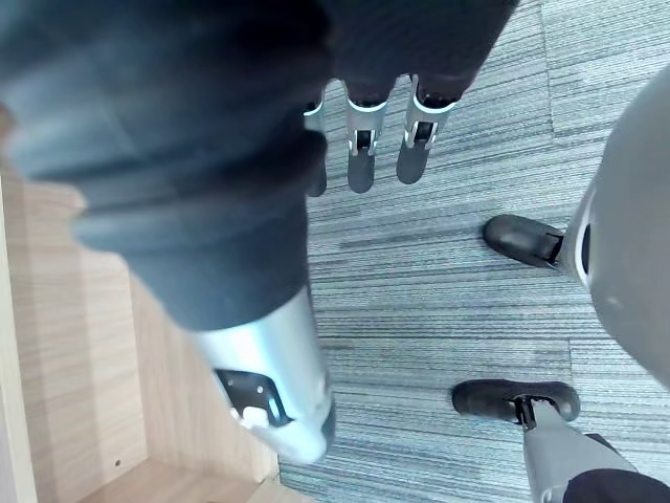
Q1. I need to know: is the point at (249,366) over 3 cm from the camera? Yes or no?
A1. Yes.

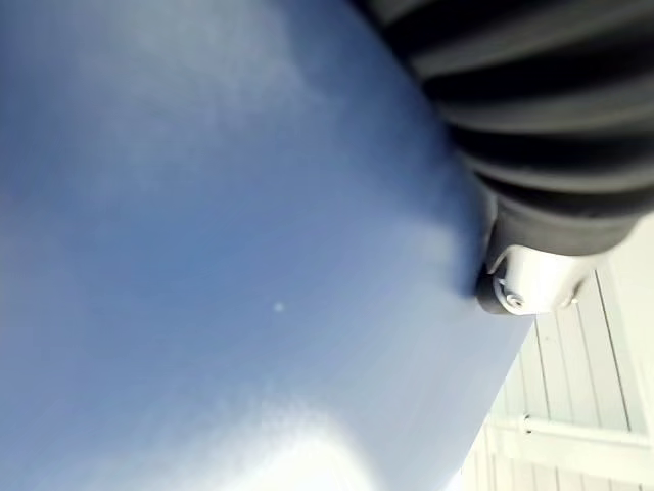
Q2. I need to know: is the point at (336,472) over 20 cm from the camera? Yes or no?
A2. No.

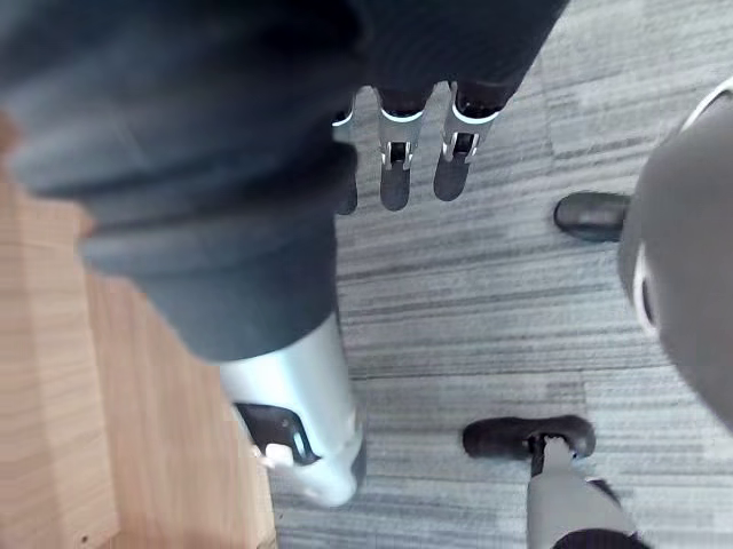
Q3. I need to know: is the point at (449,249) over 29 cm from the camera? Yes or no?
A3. Yes.

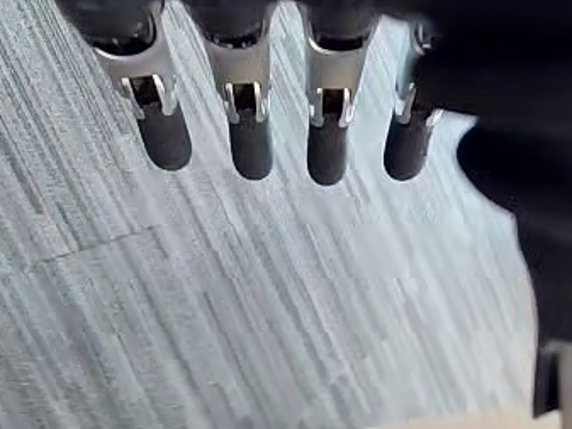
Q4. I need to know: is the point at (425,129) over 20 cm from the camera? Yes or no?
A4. No.

